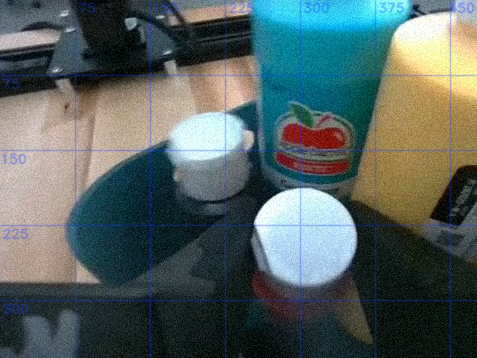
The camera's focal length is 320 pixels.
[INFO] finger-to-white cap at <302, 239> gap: 0.026 m
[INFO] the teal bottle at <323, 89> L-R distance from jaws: 0.004 m right
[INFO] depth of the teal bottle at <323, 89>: 0.096 m
